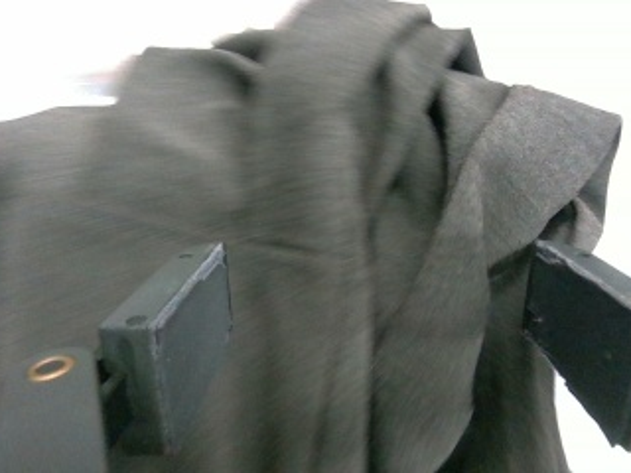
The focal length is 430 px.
What's the depth of the point at column 446, row 176 in this frame (millimetres)? A rough figure will do.
Answer: ~146mm
What is the depth value of the point at column 359, row 125 (millimetres)? A rough figure will do.
Answer: ~150mm
Would you say the point at column 89, row 233 lies more than 100mm from where the camera is?
Answer: Yes
How far off is the point at column 446, row 176 from the point at column 381, row 420 (millimetres)? A rough figure will do.
Answer: ~82mm
Is the point at column 348, row 129 nearer to the point the photo was taken from than the point at column 381, row 420?
Answer: No
If I'm looking through this camera, how far away is the point at column 426, row 371 (millimetres)? A rough figure will do.
Answer: ~113mm
does the point at column 190, row 227 sit further than 65mm away from the lens
Answer: Yes
